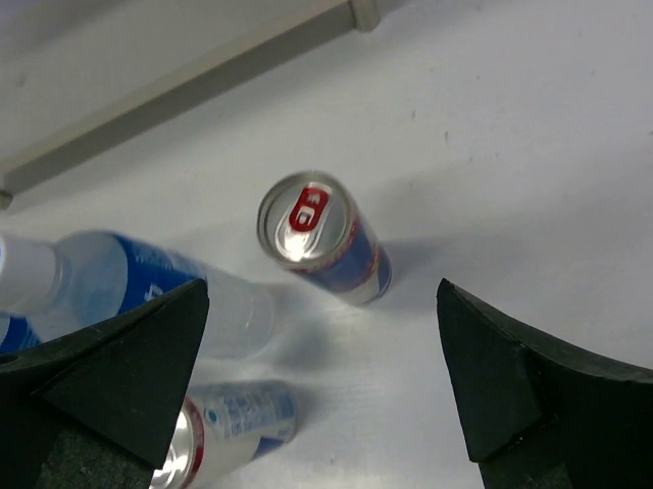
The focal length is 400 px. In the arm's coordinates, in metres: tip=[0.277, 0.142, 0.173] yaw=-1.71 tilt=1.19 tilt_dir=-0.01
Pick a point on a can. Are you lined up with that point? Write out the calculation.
Can: at (313, 229)
Where the gripper would land, going straight down: (397, 329)
Error right in the image ≈ -0.017 m
Error up in the image ≈ 0.038 m
Image right, in the arm's axes = (cos(yaw), sin(yaw)) = (cos(-1.71), sin(-1.71)) = (-0.139, -0.990)
Image up, in the arm's axes = (-sin(yaw), cos(yaw)) = (0.990, -0.139)
Move = error right · image right + error up · image up = -0.017 · (-0.139, -0.990) + 0.038 · (0.990, -0.139) = (0.040, 0.012) m
Goal = tip + move = (0.277, 0.142) + (0.040, 0.012) = (0.317, 0.154) m
Length of the move = √(0.040² + 0.012²) = 0.042 m
Lined up (within 0.02 m)? 0.042 ≥ 0.02, so no
